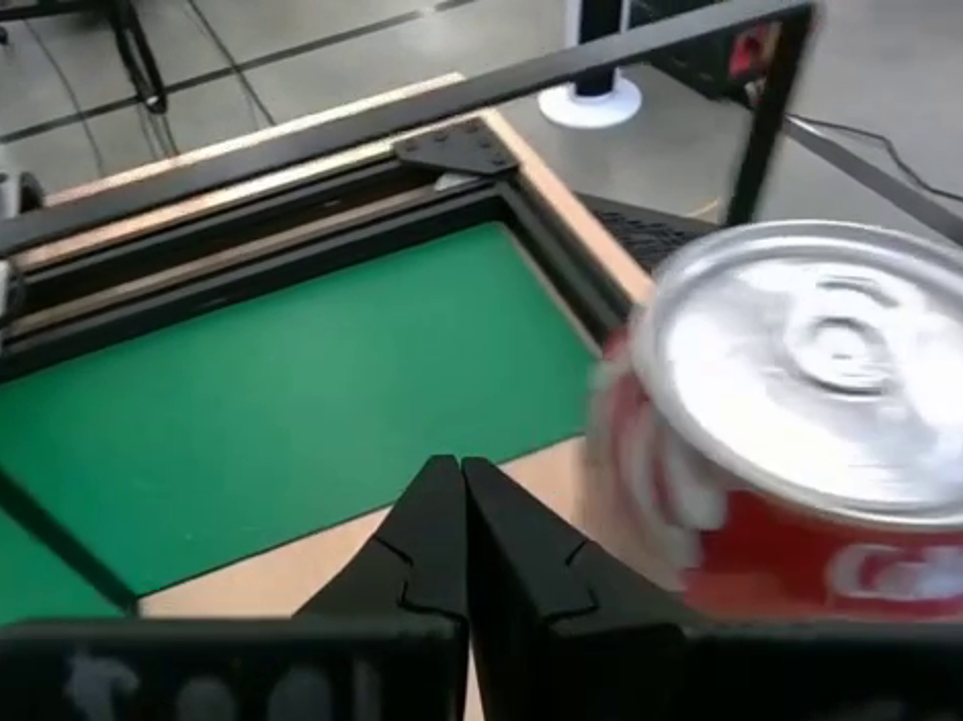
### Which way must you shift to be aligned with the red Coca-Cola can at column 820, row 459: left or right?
Right

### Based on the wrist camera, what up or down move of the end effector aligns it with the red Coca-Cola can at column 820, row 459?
1.7 centimetres up

